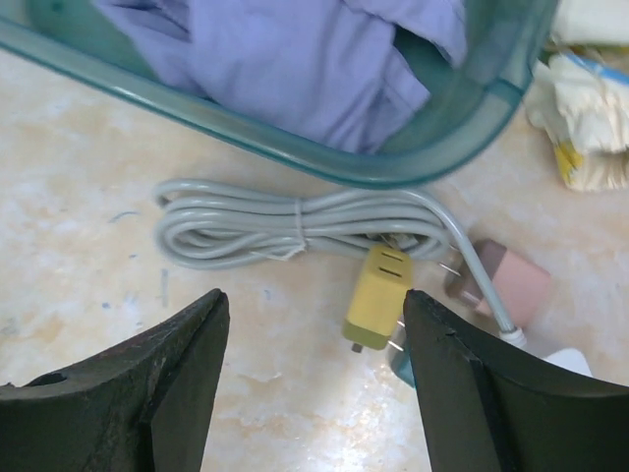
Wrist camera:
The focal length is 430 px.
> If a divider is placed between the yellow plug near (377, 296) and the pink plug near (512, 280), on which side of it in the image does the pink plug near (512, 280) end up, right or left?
right
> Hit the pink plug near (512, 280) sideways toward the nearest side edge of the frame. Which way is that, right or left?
right
